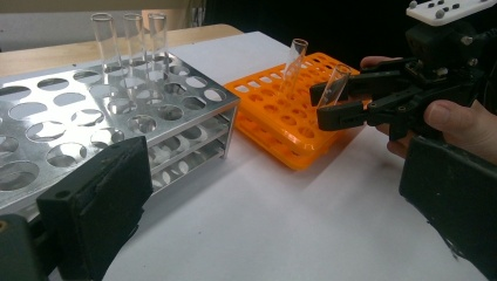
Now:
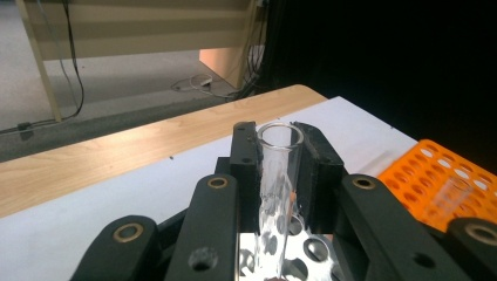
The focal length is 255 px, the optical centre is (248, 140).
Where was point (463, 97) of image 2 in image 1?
[380, 45]
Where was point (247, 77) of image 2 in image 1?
hidden
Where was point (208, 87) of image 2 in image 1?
hidden
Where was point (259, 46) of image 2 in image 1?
[201, 7]
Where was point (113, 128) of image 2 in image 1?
hidden
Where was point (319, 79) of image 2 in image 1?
hidden
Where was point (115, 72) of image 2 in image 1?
[44, 37]
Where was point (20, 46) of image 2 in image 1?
out of view
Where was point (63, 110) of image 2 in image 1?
out of view
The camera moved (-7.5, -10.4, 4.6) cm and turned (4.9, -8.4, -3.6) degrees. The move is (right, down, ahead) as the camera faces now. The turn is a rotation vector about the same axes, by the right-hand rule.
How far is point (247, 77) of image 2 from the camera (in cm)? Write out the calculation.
In image 1: hidden, so can't triangulate
Depth by eye ~ 187.5 cm
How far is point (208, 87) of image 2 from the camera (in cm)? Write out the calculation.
In image 1: hidden, so can't triangulate
Depth by eye ~ 193.0 cm
